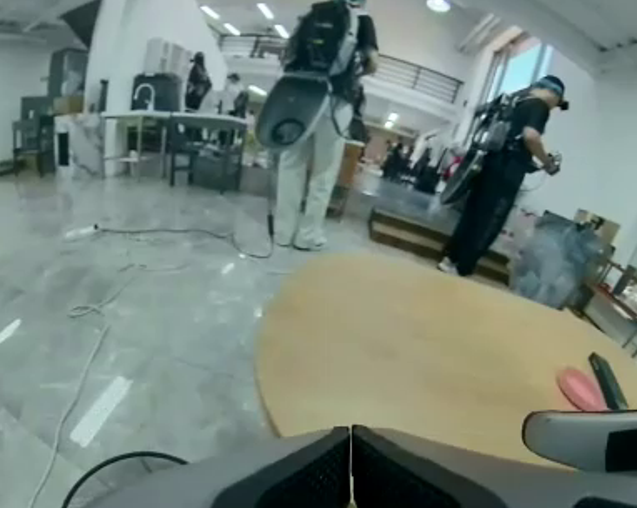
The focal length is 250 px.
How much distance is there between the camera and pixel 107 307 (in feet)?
2.646

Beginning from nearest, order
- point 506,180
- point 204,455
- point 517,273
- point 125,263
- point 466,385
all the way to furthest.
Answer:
point 466,385 → point 204,455 → point 125,263 → point 506,180 → point 517,273

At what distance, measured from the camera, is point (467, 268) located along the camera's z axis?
172.1 cm

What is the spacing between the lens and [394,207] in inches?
107.02

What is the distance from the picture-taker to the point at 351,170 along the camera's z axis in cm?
234.4

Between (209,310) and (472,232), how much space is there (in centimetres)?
172.1

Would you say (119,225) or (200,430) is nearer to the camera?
(200,430)

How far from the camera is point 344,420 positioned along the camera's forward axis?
173mm

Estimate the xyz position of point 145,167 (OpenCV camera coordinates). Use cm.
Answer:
(-214.3, -114.6, 289.5)

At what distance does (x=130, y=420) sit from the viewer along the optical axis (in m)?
0.469

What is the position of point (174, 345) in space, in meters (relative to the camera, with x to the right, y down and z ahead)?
(-0.473, 0.278, 0.729)

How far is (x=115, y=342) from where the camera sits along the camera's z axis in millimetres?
676

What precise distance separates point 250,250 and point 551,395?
146.9 cm

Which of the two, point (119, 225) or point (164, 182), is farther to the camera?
point (164, 182)

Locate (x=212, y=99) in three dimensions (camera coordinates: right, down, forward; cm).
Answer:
(-135.2, -201.0, 301.2)

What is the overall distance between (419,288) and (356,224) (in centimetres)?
217.4

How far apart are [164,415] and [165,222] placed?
4.748 feet

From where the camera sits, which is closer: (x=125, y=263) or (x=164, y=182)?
(x=125, y=263)

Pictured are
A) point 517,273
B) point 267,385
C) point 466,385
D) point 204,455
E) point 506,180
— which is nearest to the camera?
point 267,385

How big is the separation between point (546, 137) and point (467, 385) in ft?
12.744

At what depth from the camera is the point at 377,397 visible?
0.655 feet

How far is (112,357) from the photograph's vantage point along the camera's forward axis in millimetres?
623

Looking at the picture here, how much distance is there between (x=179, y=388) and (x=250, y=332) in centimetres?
32.0
